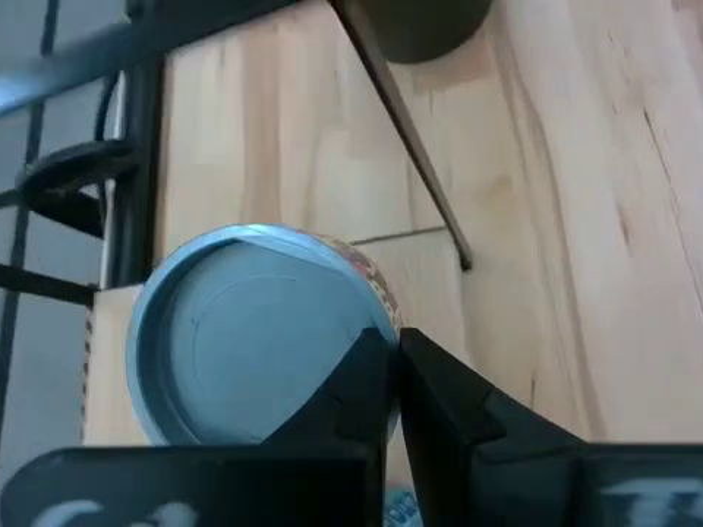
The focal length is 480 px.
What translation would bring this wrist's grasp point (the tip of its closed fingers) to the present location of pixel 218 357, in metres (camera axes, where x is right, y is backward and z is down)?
(-0.042, -0.006, 0.003)

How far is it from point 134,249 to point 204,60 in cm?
14.8

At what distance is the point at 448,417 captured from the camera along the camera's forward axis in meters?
0.067

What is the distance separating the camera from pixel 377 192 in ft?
0.869

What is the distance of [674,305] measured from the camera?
7.89 inches

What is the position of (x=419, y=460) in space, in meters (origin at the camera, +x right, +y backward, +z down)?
(0.012, -0.084, 0.035)

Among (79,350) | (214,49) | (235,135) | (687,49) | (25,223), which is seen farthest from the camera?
(25,223)

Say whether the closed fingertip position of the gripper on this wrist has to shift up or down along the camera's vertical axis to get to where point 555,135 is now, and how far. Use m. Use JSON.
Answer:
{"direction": "up", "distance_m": 0.084}

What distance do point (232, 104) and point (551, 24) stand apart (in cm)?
20.1

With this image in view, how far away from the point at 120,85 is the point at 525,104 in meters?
0.275

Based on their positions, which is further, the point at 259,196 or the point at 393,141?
the point at 259,196

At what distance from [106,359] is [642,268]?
0.864 feet

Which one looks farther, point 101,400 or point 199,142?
point 199,142

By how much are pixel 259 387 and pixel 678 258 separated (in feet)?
0.622

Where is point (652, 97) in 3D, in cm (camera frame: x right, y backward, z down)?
(14.2, -22.5, -7.9)

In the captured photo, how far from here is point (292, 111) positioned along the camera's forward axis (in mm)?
302

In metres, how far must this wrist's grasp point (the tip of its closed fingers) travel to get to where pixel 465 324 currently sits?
0.085

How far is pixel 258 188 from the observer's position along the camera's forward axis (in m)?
0.296

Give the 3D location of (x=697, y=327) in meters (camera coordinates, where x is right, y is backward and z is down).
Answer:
(0.143, -0.195, 0.026)

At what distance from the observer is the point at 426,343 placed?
0.097 metres

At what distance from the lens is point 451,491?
0.221 feet

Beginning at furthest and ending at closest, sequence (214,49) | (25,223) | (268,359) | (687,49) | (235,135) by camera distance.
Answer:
(25,223), (214,49), (235,135), (687,49), (268,359)

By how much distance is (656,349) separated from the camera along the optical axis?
19.9 cm

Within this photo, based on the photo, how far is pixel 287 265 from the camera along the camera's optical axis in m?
0.110

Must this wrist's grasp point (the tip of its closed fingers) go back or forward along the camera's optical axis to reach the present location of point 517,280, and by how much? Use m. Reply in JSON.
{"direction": "forward", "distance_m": 0.117}

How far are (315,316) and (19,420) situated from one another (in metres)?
1.691
